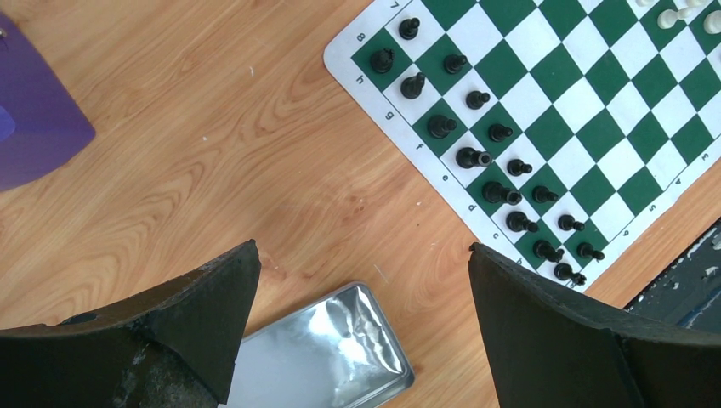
Query: Looking at this photo, what's the depth of the spot at pixel (x=599, y=90)? Round it. Use a full sentence.
Result: From the viewpoint of this photo, the spot at pixel (x=599, y=90) is 34 cm away.
Query: Along the viewing direction, how far away is the spot at pixel (x=37, y=214)? Round it. Use a full sentence.
Result: The camera sees the spot at pixel (x=37, y=214) at a depth of 28 cm.
Query: So is the spot at pixel (x=389, y=121) further from the camera than 70 cm, would you say? (Y/N)
Result: N.
Query: Give the depth of the spot at pixel (x=465, y=223) relative to the camera. Round it. Use a full sentence.
Result: The spot at pixel (x=465, y=223) appears at a camera distance of 34 cm.
Query: Say the depth of the spot at pixel (x=431, y=265). Round it. Use a full sentence.
Result: The camera is separated from the spot at pixel (x=431, y=265) by 34 cm.
Query: How far away from the viewer does the spot at pixel (x=70, y=241) sit? Round it. Use a full sentence.
Result: The distance between the lens and the spot at pixel (x=70, y=241) is 28 cm.
Query: How much distance separates the camera from the spot at pixel (x=315, y=183)? Round it. Use a full sentence.
Result: The spot at pixel (x=315, y=183) lies at roughly 31 cm from the camera.
Query: What is the distance between the spot at pixel (x=431, y=265) and the spot at pixel (x=315, y=183), measured point to point? Round it. Use a full sentence.
Result: The vector from the spot at pixel (x=431, y=265) to the spot at pixel (x=315, y=183) has a length of 13 cm.
